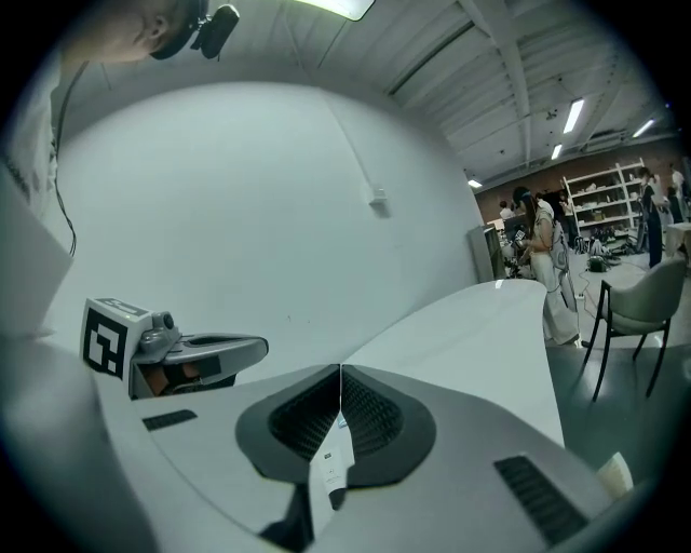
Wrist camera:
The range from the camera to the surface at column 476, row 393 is 23.3 cm.
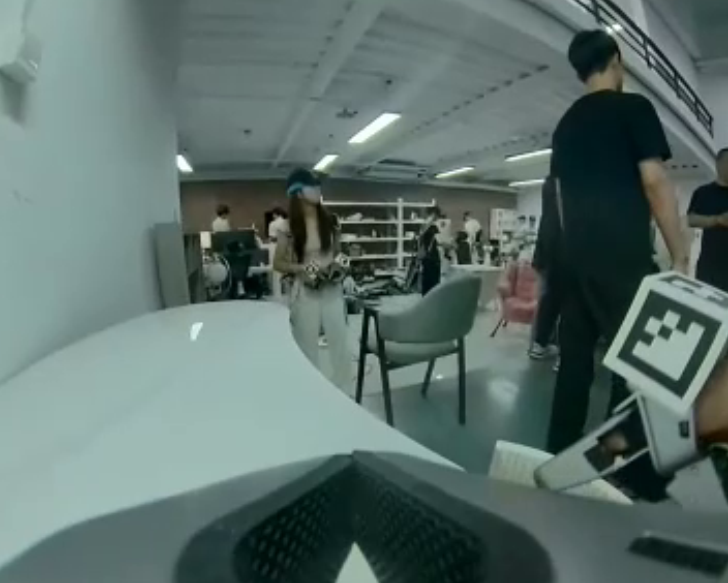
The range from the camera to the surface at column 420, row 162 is 483.2 cm.
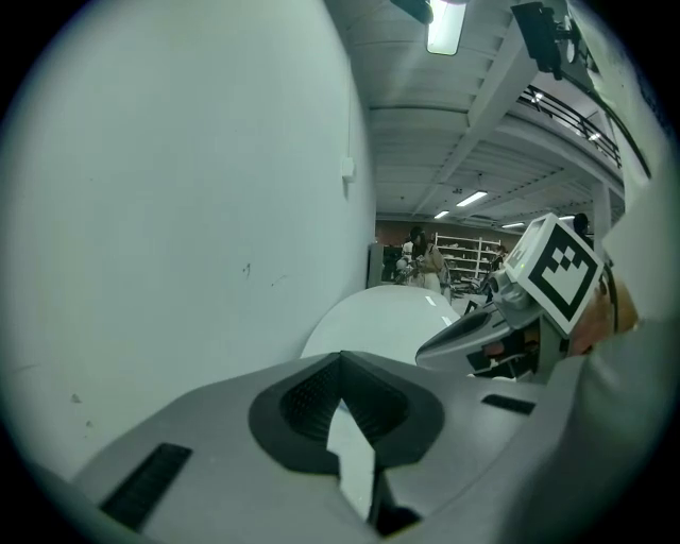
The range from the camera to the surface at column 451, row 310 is 62.0 cm.
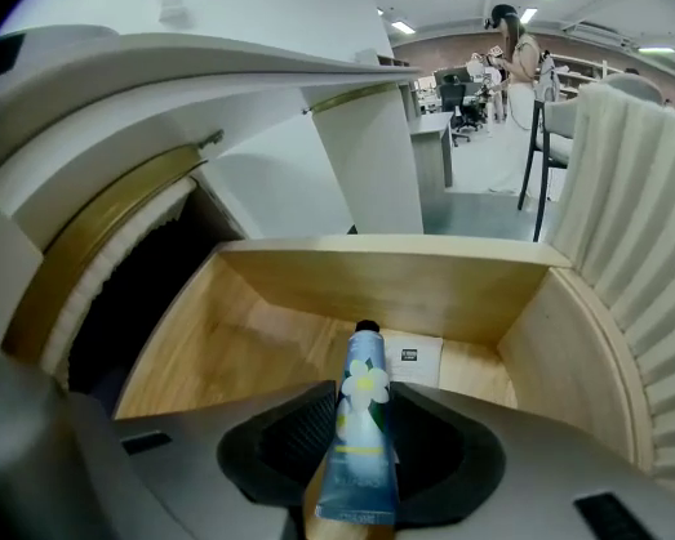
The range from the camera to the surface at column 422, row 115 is 151.1 cm.
